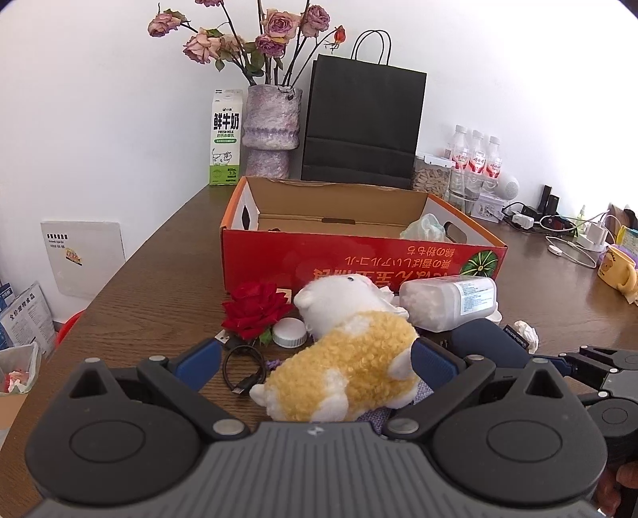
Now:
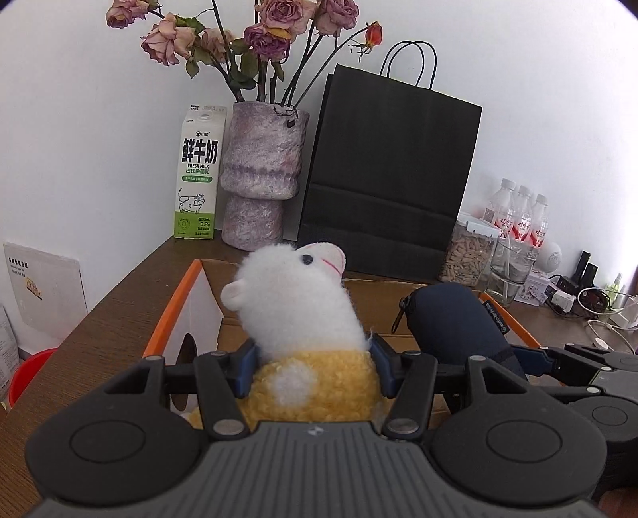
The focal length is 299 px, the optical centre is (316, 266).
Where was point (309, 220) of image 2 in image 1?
[309, 162]
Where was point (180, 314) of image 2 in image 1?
[241, 194]
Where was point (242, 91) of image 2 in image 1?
[254, 77]
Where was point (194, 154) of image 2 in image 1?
[222, 123]
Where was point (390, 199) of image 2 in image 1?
[364, 143]
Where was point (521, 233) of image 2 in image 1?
[477, 167]
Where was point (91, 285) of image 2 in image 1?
[130, 240]
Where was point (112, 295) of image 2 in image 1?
[178, 214]
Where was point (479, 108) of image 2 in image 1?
[425, 74]
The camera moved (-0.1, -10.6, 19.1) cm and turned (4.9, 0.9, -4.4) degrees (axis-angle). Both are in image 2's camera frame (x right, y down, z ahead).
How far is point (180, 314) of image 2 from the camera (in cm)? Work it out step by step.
Same point in image 1: (241, 194)
Lens distortion: too large to triangulate
Depth by eye ≈ 19.9 cm
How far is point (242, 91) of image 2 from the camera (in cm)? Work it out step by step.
Same point in image 1: (254, 77)
Lens distortion: too large to triangulate
Depth by eye ≈ 39.9 cm
